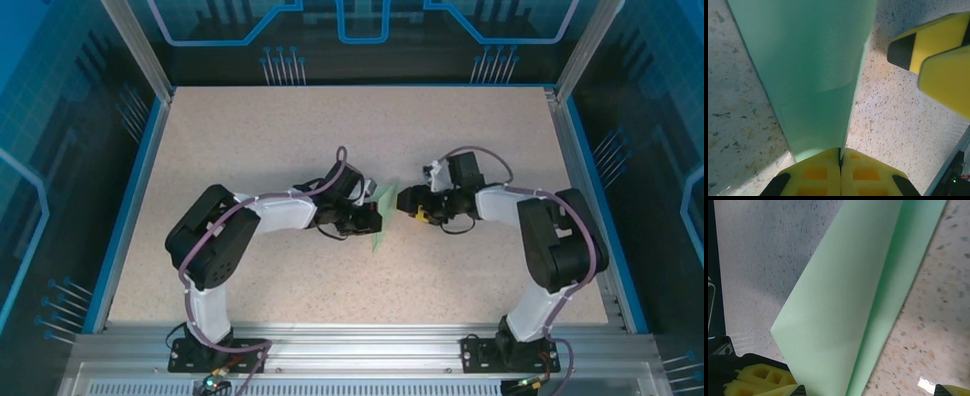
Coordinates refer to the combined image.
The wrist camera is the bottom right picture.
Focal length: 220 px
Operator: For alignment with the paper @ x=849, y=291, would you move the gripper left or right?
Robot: left
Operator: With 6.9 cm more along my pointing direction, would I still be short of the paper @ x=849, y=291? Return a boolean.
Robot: false
